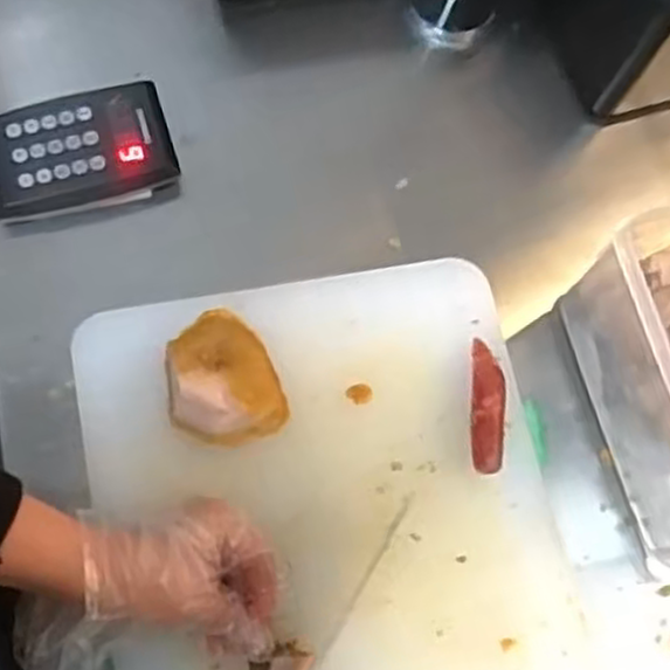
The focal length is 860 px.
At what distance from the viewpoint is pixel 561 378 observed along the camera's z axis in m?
0.605

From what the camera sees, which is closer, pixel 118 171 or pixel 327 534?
pixel 327 534

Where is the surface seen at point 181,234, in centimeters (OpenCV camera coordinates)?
(-11.1, -7.2, 61.7)

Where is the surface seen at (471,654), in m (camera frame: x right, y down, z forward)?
(0.079, 0.188, 0.511)

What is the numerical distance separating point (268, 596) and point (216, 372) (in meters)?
0.137

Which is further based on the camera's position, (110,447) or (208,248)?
(208,248)

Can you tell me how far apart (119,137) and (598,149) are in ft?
1.183

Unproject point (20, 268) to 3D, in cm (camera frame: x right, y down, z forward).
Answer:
(-22.3, -4.7, 59.1)

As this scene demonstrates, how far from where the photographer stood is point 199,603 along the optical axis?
43.8 cm

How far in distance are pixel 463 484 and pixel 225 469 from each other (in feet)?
0.484

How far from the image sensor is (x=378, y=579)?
51.9cm

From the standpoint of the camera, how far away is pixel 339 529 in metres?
0.527

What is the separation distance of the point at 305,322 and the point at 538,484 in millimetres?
177

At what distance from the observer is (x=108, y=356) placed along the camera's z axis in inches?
21.32

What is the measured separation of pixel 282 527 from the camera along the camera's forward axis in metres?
0.526

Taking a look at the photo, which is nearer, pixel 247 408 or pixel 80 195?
pixel 247 408

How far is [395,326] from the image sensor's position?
1.851 ft

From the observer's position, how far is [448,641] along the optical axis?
513mm

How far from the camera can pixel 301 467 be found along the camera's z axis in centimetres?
53.6

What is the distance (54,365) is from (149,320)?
75 millimetres

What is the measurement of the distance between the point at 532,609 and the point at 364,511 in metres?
0.114
